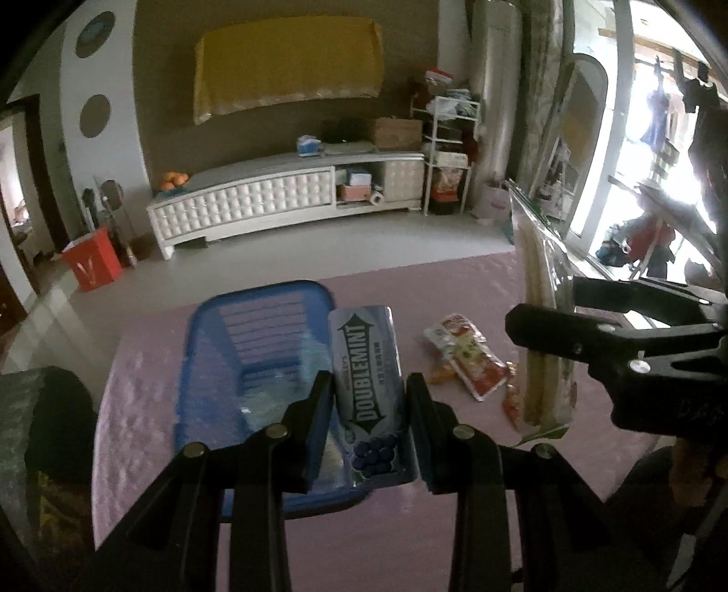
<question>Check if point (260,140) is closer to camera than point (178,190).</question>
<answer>Nope.</answer>
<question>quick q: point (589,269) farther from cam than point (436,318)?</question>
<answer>Yep.</answer>
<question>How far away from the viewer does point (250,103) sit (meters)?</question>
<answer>1.20 metres.</answer>
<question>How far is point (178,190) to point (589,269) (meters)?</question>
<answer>2.61 metres.</answer>
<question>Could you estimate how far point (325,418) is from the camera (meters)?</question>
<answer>0.10 metres.</answer>
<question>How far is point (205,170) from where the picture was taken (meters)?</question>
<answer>1.42 metres.</answer>
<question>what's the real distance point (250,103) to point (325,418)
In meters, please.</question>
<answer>1.77 metres.</answer>
